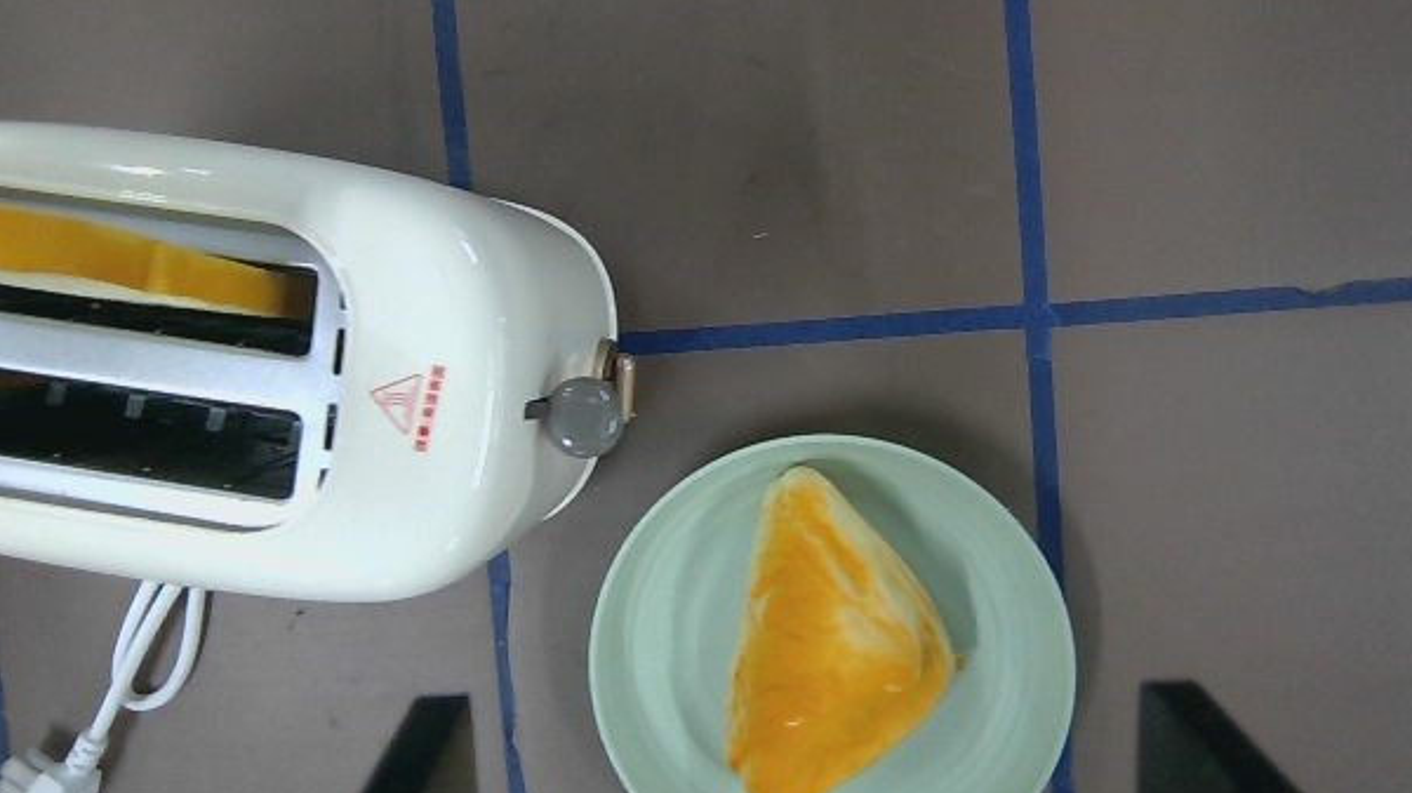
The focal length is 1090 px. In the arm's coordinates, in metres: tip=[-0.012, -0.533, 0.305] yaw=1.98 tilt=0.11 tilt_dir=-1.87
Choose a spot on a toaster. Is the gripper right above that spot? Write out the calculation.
Toaster: pixel (349, 445)
Going straight down, the gripper lands at: (811, 445)
Gap right in the image ~ -0.129 m
Gap up in the image ~ 0.021 m
Image right, in the arm's axes = (cos(yaw), sin(yaw)) = (cos(1.98), sin(1.98)) = (-0.398, 0.917)
Image up, in the arm's axes = (-sin(yaw), cos(yaw)) = (-0.917, -0.398)
Move = gap right * image right + gap up * image up = -0.129 * (-0.398, 0.917) + 0.021 * (-0.917, -0.398) = (0.032, -0.127) m
Goal = tip + move = (-0.012, -0.533) + (0.032, -0.127) = (0.020, -0.660) m
Length of the move = sqrt(0.032**2 + (-0.127)**2) = 0.131 m
Lined up (within 0.02 m)? 0.131 >= 0.02, so no
